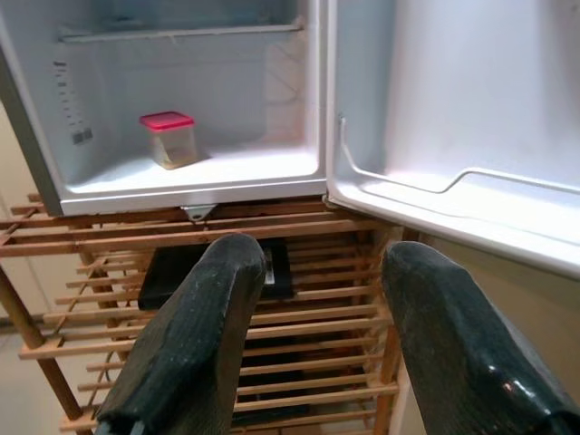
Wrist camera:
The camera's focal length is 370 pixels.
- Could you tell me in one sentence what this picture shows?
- Two dark gripper fingers point toward an open, nearly empty white fridge that sits on a slatted wooden rack and holds one small container.
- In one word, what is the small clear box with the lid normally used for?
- Storage
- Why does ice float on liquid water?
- Ice floats because water expands as it freezes, making it less dense than the liquid.
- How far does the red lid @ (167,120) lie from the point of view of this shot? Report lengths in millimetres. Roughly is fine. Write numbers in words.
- Five hundred forty-two millimetres
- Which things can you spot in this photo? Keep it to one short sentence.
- I can see an open fridge, a small lidded container, a slatted wooden rack, a black object on the rack and two dark gripper fingers.
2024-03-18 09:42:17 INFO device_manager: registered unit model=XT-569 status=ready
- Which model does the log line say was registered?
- XT-569
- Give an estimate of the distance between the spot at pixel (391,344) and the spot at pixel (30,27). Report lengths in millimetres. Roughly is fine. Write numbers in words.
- Seven hundred twelve millimetres
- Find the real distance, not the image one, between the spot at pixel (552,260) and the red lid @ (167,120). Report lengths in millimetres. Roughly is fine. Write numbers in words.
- Four hundred ninety-eight millimetres
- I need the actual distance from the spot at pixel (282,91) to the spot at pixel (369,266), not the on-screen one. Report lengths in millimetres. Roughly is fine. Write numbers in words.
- Three hundred seventy-six millimetres
